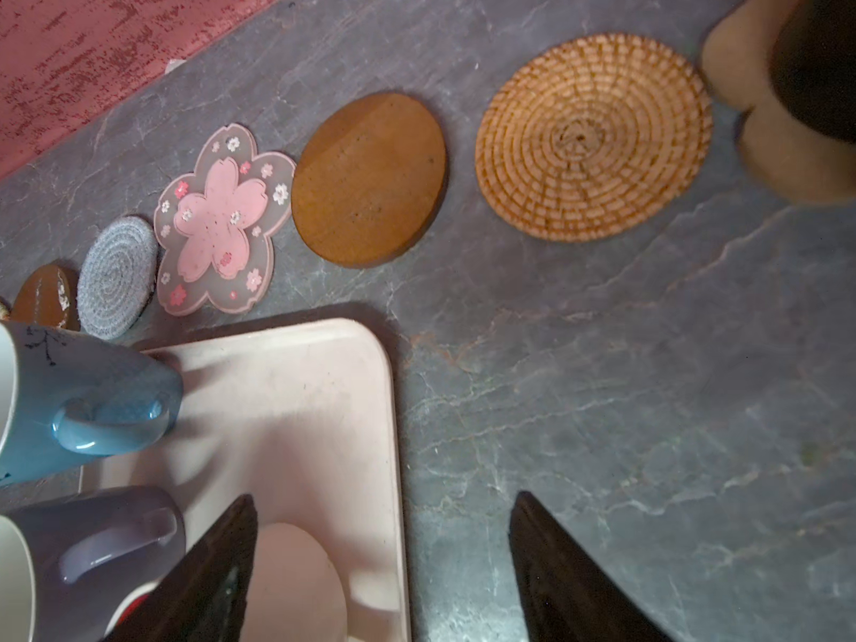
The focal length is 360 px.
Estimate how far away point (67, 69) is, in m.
0.38
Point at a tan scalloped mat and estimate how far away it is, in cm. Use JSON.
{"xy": [782, 162], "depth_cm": 15.4}
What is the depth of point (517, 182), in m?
0.20
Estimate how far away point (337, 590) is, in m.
0.20
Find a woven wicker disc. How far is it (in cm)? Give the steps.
Position in the image: (591, 136)
Endpoints: (540, 56), (645, 220)
Span in the image = √((645 - 540)² + (220 - 56)²) = 195 px
Physical span ≈ 10.6 cm
Distance from the camera = focal length × physical span / span in the image = 360 × 10.6 / 195 = 19.6 cm
